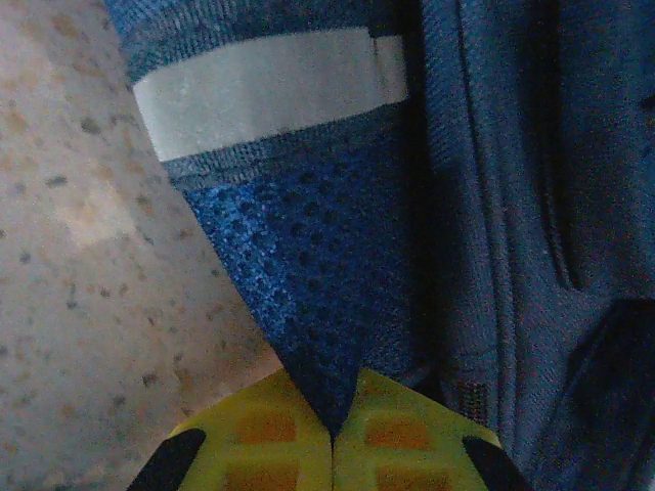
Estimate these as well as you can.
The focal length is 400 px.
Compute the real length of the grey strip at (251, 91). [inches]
~1.7 inches
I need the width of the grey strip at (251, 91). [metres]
~0.012 metres
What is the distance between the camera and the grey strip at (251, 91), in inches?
~2.1 inches
